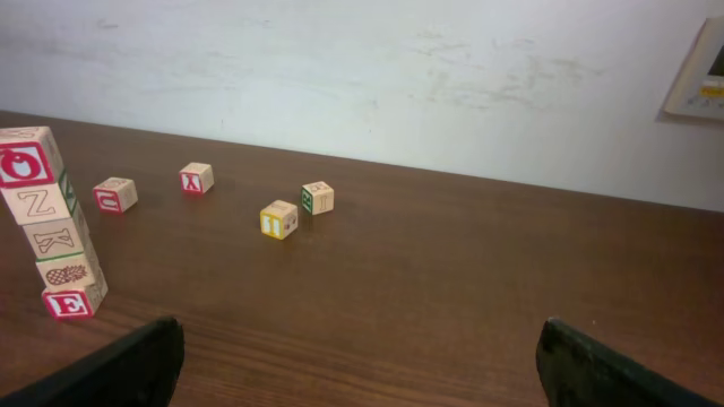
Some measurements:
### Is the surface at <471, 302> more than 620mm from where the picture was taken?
no

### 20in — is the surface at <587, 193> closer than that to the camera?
no

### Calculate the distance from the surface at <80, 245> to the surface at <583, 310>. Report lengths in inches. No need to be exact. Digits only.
18

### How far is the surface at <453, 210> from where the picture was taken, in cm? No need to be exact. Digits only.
51

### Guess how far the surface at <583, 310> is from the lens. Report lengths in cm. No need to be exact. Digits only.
36

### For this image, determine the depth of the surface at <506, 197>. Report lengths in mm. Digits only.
562

